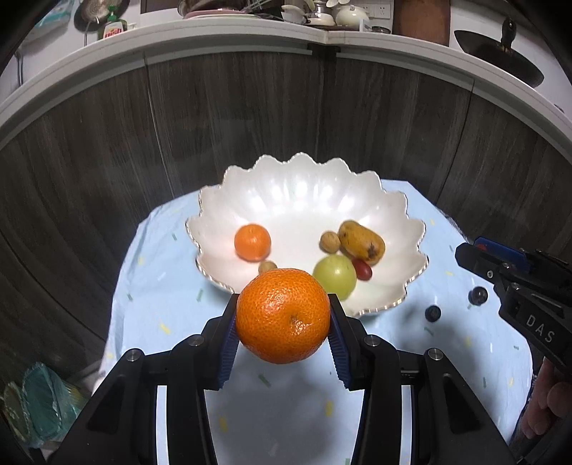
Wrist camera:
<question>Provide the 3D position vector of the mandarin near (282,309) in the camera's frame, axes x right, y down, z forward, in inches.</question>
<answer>(0.0, 1.1, 3.5)</answer>
